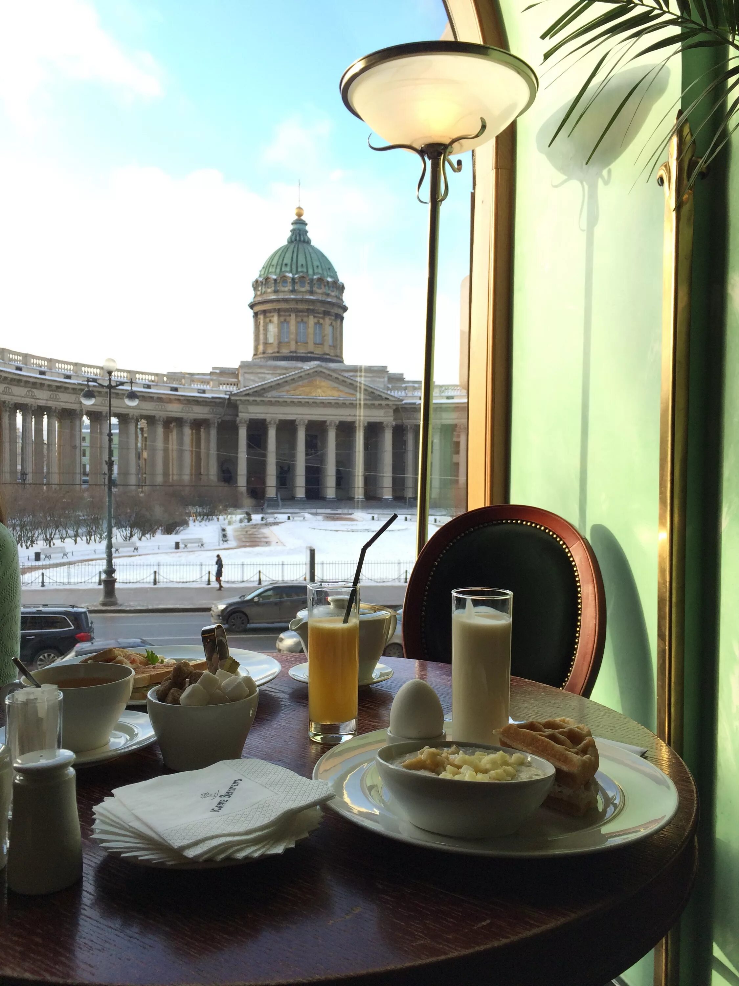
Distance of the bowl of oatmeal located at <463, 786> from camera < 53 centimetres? No
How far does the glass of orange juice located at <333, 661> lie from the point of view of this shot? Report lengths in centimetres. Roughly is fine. Approximately 102 centimetres.
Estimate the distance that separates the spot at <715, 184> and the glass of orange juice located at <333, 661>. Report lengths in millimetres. Roughly 877 millimetres.
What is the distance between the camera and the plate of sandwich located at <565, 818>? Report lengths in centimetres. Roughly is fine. 81 centimetres, roughly.
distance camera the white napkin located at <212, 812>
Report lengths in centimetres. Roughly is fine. Estimated at 78 centimetres.
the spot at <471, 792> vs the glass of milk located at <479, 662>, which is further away The more distant is the glass of milk located at <479, 662>.
